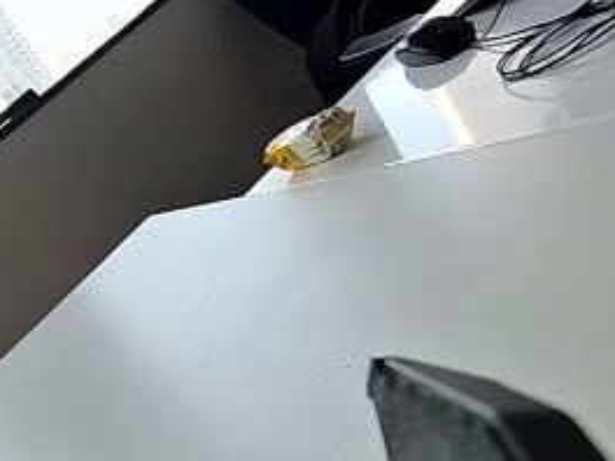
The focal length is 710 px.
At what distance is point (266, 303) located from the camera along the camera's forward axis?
0.584 metres

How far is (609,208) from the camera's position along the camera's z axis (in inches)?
17.58

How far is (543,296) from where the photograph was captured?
1.340 feet

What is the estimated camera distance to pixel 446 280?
0.472 meters

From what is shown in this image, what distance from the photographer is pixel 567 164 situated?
0.514 metres

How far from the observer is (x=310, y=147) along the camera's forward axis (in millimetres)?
787

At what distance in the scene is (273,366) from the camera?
19.49 inches

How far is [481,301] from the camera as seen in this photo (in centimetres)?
43.3

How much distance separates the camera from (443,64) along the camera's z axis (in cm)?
83.9
